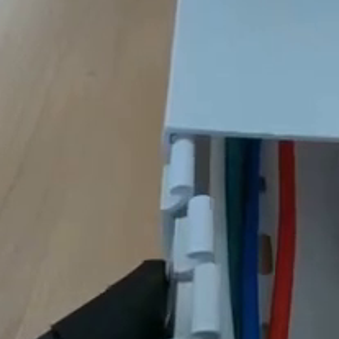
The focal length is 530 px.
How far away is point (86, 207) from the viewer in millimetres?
159

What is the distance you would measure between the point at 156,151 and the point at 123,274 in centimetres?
4.6

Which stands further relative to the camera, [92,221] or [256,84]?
[92,221]

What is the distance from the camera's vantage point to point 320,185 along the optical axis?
0.523 ft

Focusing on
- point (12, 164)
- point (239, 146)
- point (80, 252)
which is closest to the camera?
point (239, 146)

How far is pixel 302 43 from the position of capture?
116 mm

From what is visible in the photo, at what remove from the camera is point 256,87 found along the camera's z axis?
0.105 m

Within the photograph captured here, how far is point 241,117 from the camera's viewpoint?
0.099m

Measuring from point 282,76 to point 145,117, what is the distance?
0.083 metres

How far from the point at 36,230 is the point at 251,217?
0.065m

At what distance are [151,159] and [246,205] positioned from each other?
5.6 centimetres

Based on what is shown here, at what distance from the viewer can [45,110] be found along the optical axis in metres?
0.189

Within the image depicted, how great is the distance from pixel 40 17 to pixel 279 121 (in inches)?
6.27

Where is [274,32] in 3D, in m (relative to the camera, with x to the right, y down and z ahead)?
(0.024, -0.031, 0.120)

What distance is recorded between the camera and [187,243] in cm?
8.8

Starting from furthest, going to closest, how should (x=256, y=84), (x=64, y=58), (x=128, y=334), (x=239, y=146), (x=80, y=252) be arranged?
(x=64, y=58), (x=80, y=252), (x=239, y=146), (x=256, y=84), (x=128, y=334)

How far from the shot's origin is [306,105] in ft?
0.332

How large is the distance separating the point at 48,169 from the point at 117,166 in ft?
0.068

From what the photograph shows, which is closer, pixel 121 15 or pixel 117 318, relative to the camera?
pixel 117 318

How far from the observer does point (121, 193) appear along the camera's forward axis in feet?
0.531

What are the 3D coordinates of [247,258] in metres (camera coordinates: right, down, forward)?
(0.017, 0.019, 0.114)

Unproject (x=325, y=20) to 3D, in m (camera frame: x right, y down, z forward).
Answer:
(0.037, -0.035, 0.124)

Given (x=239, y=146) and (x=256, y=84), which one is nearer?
(x=256, y=84)
